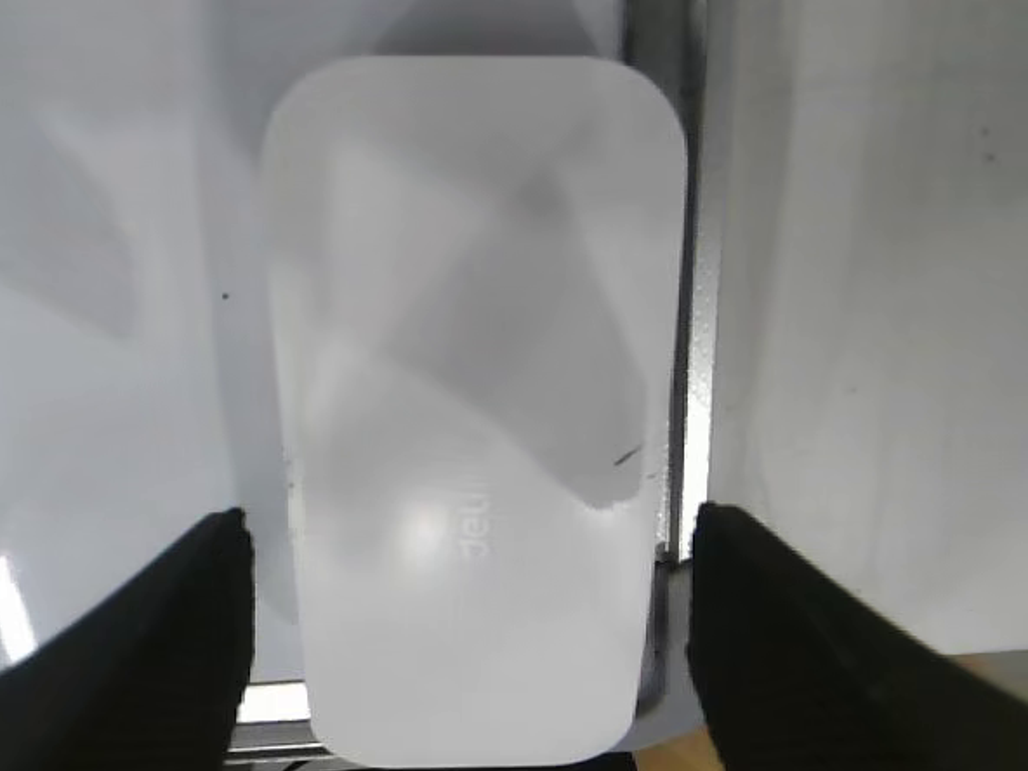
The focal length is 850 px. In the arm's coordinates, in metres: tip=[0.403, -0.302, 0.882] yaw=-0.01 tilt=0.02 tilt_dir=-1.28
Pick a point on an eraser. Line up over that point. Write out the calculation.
Eraser: pixel (473, 408)
Spot straight below the gripper: (463, 460)
Offset right in the image ≈ 0.002 m
Offset up in the image ≈ 0.009 m
Image right, in the arm's axes = (cos(yaw), sin(yaw)) = (cos(-0.01), sin(-0.01)) = (1.000, -0.010)
Image up, in the arm's axes = (-sin(yaw), cos(yaw)) = (0.010, 1.000)
Move = offset right * image right + offset up * image up = 0.002 * (1.000, -0.010) + 0.009 * (0.010, 1.000) = (0.002, 0.009) m
Target = tip + move = (0.403, -0.302) + (0.002, 0.009) = (0.405, -0.293) m
Distance to move = sqrt(0.002^2 + 0.009^2) = 0.009 m
Lined up before moving (within 0.02 m)? 0.009 < 0.02, so yes
